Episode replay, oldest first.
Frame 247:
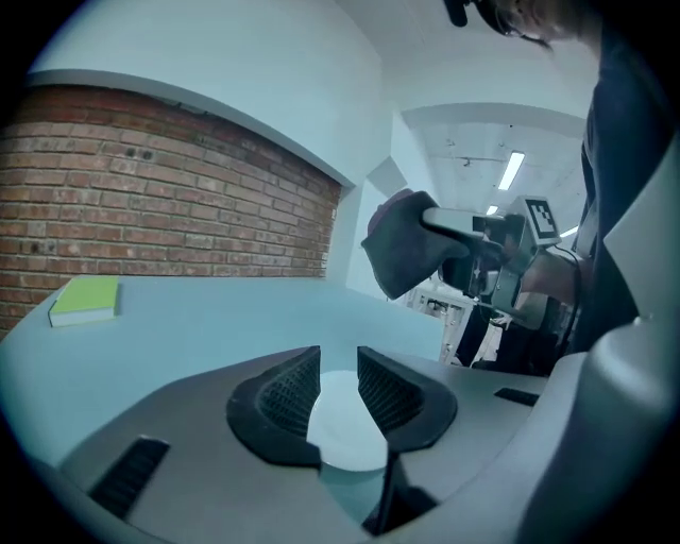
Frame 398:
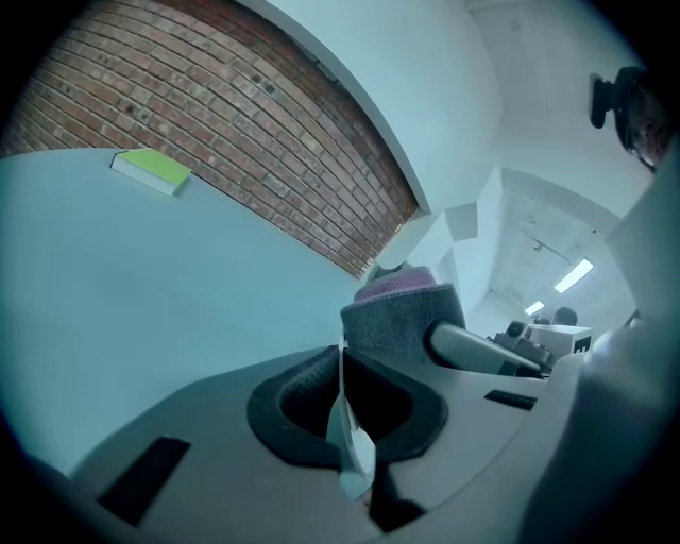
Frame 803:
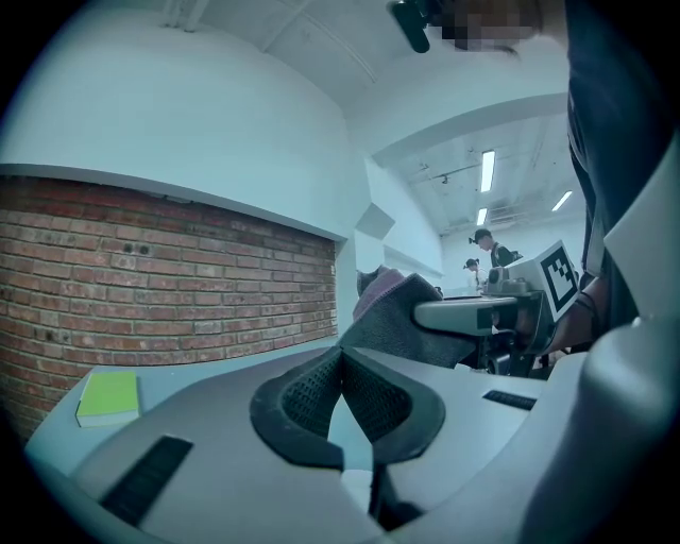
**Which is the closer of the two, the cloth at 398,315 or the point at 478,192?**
the cloth at 398,315

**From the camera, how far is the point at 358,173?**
approx. 1103 millimetres

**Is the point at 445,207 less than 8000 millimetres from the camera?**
yes

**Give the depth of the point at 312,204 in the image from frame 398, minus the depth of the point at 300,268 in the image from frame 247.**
-232 millimetres

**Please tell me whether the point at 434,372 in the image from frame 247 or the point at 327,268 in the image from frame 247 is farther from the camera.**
the point at 327,268 in the image from frame 247

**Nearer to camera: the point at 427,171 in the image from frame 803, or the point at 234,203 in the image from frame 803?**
the point at 234,203 in the image from frame 803

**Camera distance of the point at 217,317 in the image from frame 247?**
approx. 326 millimetres

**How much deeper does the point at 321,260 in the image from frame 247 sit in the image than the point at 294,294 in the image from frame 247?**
approx. 468 millimetres

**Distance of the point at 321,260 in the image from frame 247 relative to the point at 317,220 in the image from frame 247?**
approx. 274 millimetres

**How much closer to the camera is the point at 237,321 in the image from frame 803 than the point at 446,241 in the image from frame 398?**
469 millimetres

